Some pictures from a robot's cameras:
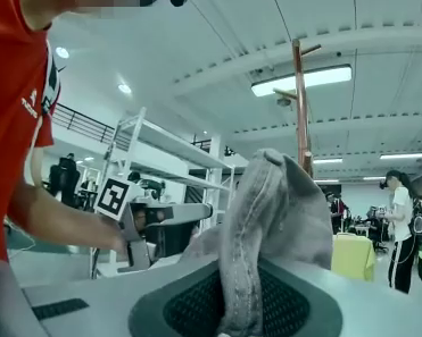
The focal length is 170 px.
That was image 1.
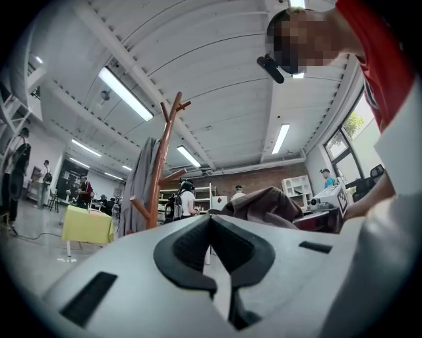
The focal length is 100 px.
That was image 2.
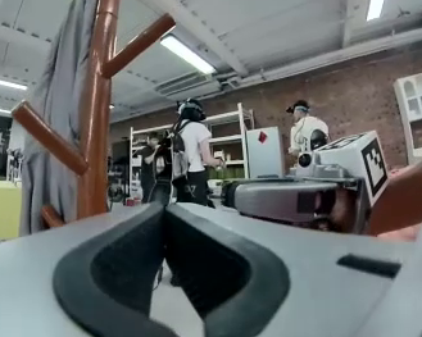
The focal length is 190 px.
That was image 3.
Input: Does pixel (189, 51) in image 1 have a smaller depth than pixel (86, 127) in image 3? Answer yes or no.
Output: No.
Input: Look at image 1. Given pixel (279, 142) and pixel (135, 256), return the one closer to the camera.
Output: Pixel (135, 256).
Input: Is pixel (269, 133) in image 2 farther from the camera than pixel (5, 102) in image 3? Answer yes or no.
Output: No.
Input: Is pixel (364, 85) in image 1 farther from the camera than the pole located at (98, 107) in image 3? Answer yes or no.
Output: Yes.
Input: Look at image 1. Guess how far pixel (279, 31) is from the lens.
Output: 1.42 metres.
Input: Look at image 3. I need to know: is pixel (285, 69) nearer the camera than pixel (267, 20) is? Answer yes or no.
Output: No.
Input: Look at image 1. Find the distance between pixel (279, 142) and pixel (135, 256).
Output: 4.33 metres.
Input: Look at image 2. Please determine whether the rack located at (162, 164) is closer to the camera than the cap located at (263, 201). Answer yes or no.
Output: No.
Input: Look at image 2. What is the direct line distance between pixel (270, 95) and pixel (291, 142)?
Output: 2.10 metres.
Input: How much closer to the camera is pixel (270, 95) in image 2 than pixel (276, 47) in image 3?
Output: 1.56 metres.
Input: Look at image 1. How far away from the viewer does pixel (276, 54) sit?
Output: 1.56 metres.
